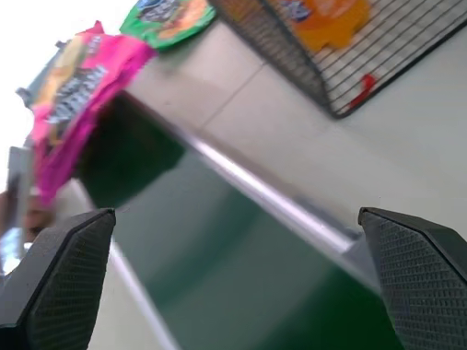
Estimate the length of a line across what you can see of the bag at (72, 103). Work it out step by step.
Real span ≈ 14.2 cm
Edge pixels: (34, 160), (119, 35)
Apparent span = √((119 - 34)² + (160 - 35)²) = 151 px
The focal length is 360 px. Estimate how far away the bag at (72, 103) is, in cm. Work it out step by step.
Distance from the camera = focal length × real span / apparent span = 360 × 14.2 / 151 = 33.9 cm
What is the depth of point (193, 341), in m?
0.169
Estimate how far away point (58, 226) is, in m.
0.083
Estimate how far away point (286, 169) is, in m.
0.278
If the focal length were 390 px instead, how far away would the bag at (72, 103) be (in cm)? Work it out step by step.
Distance from the camera = focal length × real span / apparent span = 390 × 14.2 / 151 = 36.7 cm
